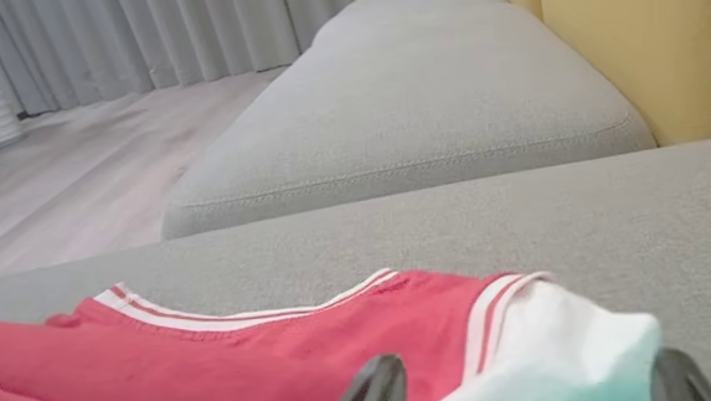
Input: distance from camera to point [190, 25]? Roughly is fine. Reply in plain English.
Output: About 400 cm.
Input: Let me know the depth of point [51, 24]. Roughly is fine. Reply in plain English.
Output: Approximately 407 cm.
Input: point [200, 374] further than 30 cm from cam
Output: No
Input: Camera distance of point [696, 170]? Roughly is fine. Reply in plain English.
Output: 37 cm.
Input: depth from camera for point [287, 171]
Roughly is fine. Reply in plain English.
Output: Roughly 71 cm from the viewpoint.
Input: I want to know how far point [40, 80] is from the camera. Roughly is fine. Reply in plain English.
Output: Close to 419 cm.
